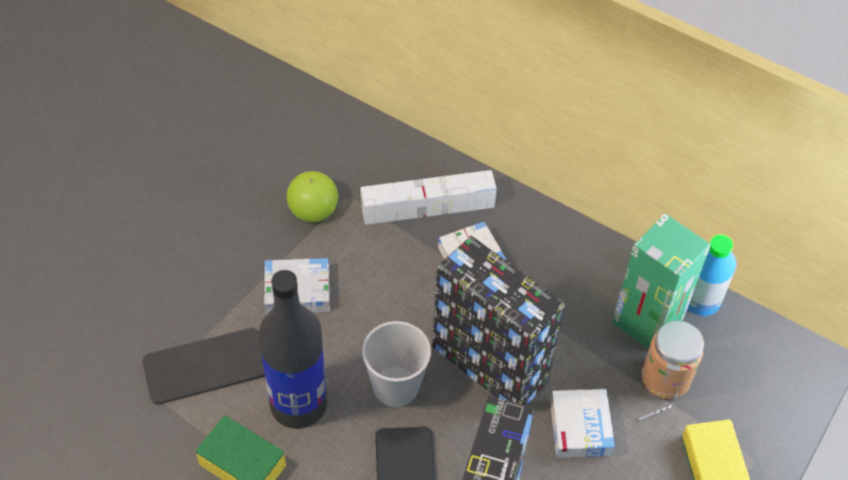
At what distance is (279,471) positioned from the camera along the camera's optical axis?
1664 mm

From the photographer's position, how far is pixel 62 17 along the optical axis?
211.9 centimetres

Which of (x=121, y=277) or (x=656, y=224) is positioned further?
(x=121, y=277)

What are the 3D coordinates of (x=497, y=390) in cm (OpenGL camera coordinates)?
(9.8, -20.0, -172.4)

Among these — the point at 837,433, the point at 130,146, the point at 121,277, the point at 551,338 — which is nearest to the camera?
the point at 551,338

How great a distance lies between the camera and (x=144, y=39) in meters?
2.10

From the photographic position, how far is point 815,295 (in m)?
2.05

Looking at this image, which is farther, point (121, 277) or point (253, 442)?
point (121, 277)

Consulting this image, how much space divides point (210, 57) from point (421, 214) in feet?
1.50

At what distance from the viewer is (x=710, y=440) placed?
1.68 meters

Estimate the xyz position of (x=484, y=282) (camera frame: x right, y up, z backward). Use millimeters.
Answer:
(75, -53, -1606)

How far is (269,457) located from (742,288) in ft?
2.96

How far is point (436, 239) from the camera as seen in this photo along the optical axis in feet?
6.19

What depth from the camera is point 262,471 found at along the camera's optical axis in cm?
162.9

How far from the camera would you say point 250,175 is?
1.95 m

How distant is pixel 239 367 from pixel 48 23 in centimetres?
73.2

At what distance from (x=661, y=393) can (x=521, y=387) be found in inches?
8.00

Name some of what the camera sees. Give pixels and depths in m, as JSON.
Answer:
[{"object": "bottle", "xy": [293, 356], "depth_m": 1.554}, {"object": "box", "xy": [308, 282], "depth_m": 1.804}]
